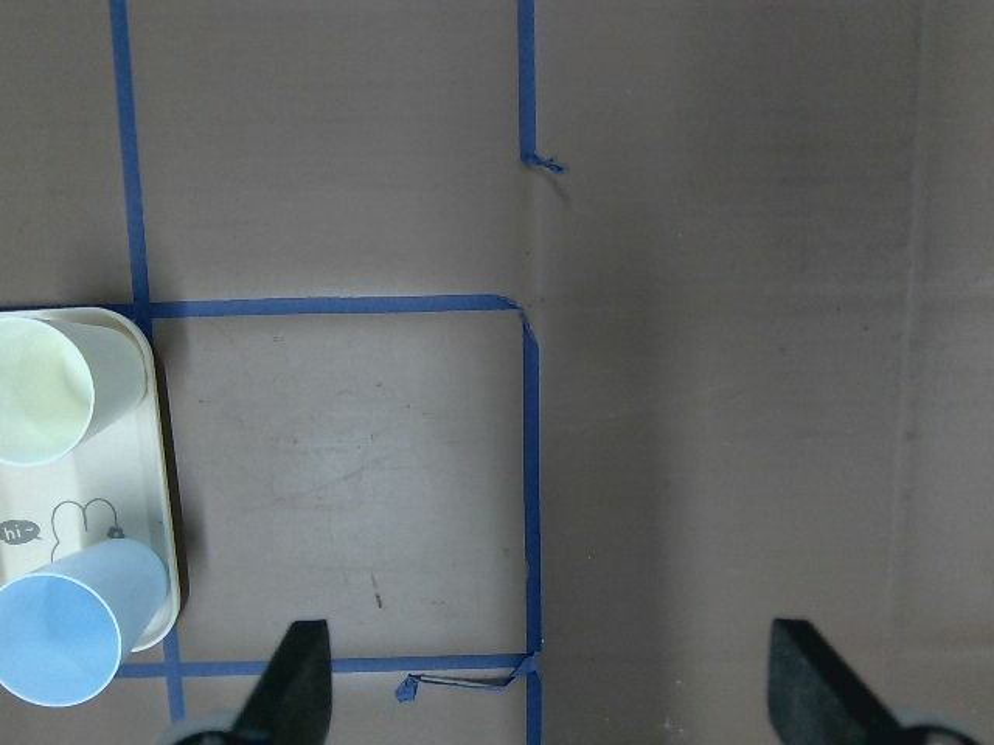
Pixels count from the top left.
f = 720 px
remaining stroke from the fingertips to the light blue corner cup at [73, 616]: 27.3 centimeters.
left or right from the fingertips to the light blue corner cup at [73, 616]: Left.
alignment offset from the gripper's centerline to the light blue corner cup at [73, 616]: 28.1 centimeters to the left; 12.5 centimeters down.
